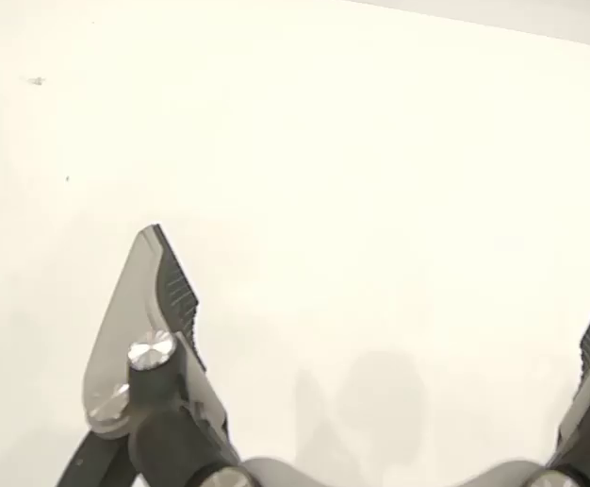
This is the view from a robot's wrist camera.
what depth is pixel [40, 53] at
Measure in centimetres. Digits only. 37.5
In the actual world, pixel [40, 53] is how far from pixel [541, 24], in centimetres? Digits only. 185.8
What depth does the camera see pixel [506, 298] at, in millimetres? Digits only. 238
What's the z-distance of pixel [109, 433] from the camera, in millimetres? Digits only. 90
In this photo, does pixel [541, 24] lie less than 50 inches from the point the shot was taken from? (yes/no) no
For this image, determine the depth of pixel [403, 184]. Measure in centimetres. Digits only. 28.6
